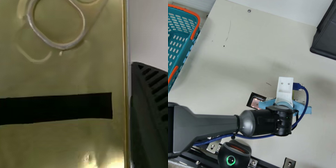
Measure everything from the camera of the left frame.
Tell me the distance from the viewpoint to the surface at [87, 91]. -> It's roughly 0.102 metres from the lens.
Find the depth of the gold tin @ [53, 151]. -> It's roughly 0.104 metres from the lens.
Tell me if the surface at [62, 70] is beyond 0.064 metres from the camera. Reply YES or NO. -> YES
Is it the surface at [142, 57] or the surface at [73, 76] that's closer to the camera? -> The surface at [73, 76], I think.
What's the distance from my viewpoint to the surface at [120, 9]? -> 0.100 metres, roughly.
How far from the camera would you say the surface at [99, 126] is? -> The surface at [99, 126] sits about 0.104 metres away.
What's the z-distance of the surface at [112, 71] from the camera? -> Close to 0.102 metres.
